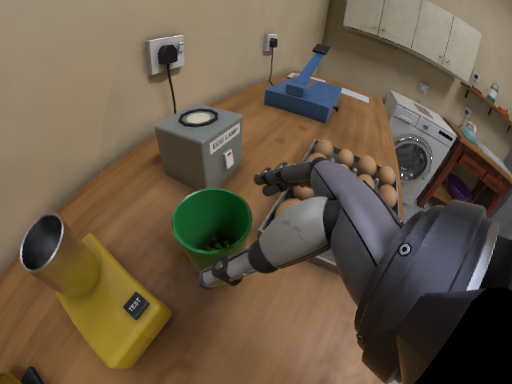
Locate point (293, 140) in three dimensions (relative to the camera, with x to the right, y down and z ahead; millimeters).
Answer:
(94, -129, 488)

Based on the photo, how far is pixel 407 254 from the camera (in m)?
0.039

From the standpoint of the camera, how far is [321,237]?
0.076 m

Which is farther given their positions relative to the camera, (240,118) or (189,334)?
(240,118)

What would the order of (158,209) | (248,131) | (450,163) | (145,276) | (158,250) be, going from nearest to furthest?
(145,276) < (158,250) < (158,209) < (248,131) < (450,163)

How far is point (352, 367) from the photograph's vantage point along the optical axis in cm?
15.8

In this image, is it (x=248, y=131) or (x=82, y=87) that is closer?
(x=82, y=87)

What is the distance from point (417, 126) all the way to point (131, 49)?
5.735 ft

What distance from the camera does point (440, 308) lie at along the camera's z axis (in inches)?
0.52

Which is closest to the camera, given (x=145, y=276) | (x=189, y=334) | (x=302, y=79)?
(x=189, y=334)

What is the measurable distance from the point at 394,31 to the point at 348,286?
1910 millimetres

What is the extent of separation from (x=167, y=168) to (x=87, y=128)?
20.7 cm

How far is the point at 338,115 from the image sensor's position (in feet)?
2.155

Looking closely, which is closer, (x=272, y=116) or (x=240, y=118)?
(x=240, y=118)

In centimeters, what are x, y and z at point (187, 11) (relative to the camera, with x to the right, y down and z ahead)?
(-17.7, -46.6, 35.0)

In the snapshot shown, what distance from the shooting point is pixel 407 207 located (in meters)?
1.573

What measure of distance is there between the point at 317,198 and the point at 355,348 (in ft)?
0.769

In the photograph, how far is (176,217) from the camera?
6.79 inches

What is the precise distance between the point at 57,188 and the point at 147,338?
1.155ft

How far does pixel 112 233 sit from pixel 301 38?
1.484 meters

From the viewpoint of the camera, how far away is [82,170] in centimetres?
31.8

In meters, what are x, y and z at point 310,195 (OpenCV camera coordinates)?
(0.087, 0.006, 0.315)

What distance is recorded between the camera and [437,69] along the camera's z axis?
1096 millimetres
